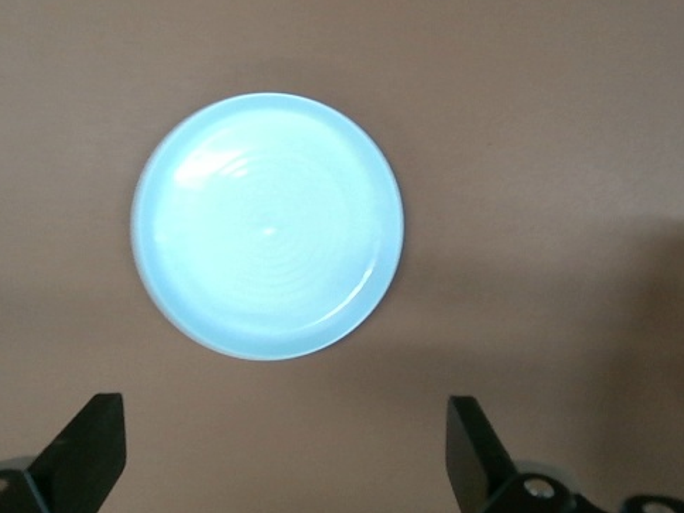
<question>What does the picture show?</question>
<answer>A light blue round plate lies on a plain brownish surface, with two dark gripper fingers at the bottom edge.</answer>
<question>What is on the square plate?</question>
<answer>The plate is round, not square, and nothing is on it.</answer>
<question>Estimate the distance from the fingertips to the blue plate at pixel (267, 225). [centimeters]</question>
<answer>about 24.0 cm</answer>
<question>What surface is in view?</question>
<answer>A plain brownish surface</answer>
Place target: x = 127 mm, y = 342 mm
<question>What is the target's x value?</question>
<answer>The target's x value is 127 mm.</answer>
